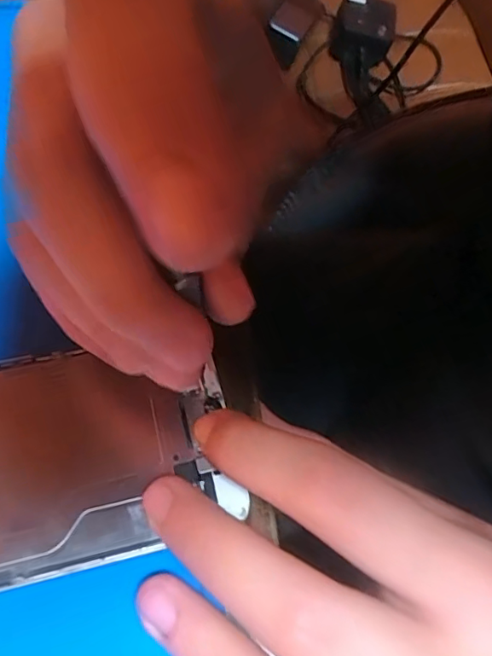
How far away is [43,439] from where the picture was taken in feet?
0.516

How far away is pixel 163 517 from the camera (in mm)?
141

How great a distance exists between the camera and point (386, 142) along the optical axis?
1.718 feet

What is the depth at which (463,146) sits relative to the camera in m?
0.492

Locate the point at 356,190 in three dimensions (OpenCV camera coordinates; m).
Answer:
(0.107, -0.139, 0.524)

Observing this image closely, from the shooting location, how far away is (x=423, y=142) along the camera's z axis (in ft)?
1.671

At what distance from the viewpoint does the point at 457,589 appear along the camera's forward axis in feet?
0.418

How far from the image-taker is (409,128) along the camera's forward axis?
0.518m

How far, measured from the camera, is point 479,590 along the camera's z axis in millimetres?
128

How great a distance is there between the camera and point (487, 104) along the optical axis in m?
0.492

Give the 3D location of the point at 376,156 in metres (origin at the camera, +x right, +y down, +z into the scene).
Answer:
(0.127, -0.173, 0.523)
